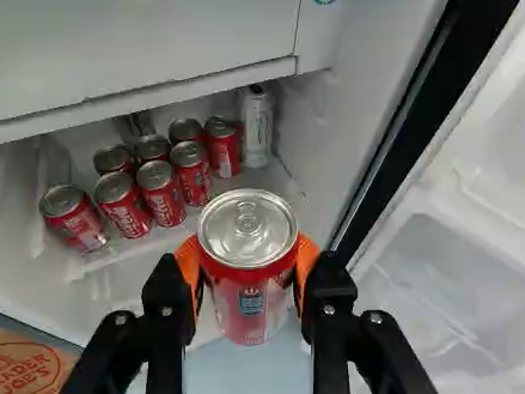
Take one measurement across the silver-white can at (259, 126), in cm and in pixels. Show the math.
Real size ≈ 5.0 cm
Opposite edges: (243, 126), (273, 126)
Size in the image = 273 - 243 = 30 px
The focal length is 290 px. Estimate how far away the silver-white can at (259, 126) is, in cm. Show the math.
Depth = focal length × real size / size in the image = 290 × 5.0 / 30 = 48.3 cm
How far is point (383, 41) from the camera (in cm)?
25.2
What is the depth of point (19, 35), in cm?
18.0
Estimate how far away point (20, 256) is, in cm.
31.9
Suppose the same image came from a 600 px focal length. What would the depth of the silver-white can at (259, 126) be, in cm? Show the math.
Depth = focal length × real size / size in the image = 600 × 5.0 / 30 = 100.0 cm
